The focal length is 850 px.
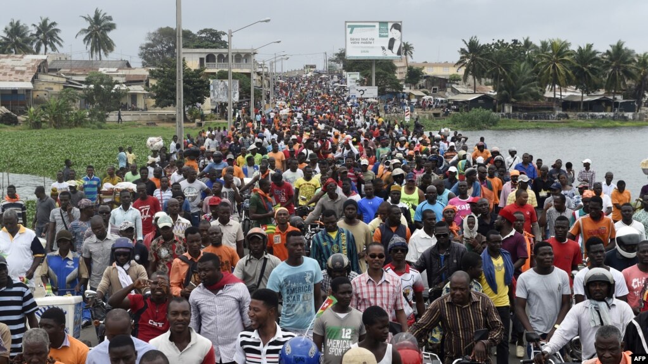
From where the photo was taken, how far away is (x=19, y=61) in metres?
78.5

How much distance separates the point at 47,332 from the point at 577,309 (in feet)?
13.1

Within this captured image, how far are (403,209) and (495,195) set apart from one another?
359cm

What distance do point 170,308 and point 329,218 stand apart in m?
3.43

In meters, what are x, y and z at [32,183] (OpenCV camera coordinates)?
(-11.29, 0.05, 32.91)

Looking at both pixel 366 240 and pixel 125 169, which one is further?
pixel 125 169

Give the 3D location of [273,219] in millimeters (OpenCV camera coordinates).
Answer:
(-729, 547, 12227)

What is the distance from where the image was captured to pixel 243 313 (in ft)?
22.6

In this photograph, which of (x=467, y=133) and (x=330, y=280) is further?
(x=467, y=133)

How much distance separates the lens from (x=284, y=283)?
7.47m

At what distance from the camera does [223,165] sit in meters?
15.4

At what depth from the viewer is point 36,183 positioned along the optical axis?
3300 centimetres

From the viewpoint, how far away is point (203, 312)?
6855 millimetres

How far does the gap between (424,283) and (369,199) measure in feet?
10.1

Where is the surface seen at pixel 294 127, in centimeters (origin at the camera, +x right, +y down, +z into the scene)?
(-114, -208, 3241)

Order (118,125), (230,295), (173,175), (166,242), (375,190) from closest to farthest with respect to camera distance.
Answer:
(230,295), (166,242), (375,190), (173,175), (118,125)

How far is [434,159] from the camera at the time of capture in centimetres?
1652

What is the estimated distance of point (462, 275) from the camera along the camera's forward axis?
657 cm

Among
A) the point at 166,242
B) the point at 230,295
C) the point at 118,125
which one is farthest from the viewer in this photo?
the point at 118,125

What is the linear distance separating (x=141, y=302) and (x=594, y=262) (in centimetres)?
406

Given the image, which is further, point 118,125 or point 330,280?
point 118,125

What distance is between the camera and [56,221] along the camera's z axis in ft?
41.3

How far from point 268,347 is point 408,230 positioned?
4730 millimetres
